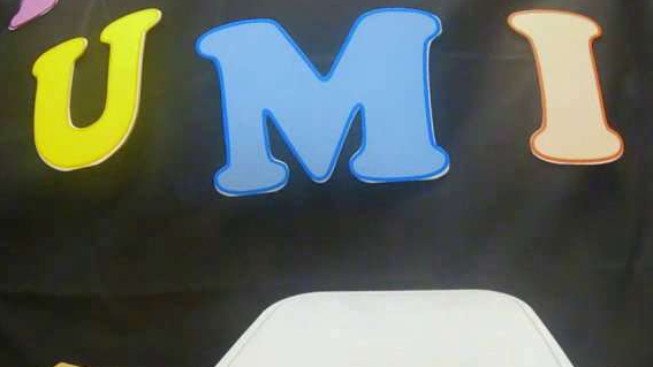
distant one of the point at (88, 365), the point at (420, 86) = the point at (88, 365)
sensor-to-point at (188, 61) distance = 0.514 meters
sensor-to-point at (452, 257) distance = 0.512 meters
